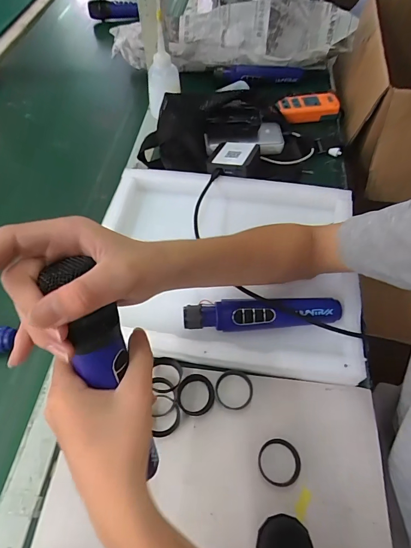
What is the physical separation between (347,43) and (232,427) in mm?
791

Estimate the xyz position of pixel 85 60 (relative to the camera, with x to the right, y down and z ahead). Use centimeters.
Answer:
(-33.9, -60.5, 97.9)

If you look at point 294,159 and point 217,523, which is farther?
point 294,159

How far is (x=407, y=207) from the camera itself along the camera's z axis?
33.2 cm

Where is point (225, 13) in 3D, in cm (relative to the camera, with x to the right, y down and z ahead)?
(4.3, -54.3, 72.0)

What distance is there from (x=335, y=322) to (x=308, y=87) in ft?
1.911

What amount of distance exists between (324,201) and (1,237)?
0.450 metres

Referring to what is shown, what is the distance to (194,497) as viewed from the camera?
1.156 ft

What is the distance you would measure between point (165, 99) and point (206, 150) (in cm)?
10.7

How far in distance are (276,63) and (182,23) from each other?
8.30 inches

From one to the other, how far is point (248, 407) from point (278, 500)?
94 millimetres

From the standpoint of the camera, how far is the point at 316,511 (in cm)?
34.6

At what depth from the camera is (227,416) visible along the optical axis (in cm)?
39.4

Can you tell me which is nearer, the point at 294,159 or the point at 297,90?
the point at 294,159

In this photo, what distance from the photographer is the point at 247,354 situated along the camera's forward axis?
0.396 metres

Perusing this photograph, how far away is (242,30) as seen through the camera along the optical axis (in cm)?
72.7

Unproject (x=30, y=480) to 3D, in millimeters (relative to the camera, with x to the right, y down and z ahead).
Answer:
(-181, 215, 358)

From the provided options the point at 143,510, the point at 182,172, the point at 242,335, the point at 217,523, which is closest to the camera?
the point at 143,510

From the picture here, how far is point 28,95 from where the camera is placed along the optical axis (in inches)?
29.81

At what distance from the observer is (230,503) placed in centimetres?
35.1

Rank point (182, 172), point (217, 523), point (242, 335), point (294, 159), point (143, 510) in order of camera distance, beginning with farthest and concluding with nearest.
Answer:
point (294, 159)
point (182, 172)
point (242, 335)
point (217, 523)
point (143, 510)

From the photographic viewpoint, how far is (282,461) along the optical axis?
1.214 ft
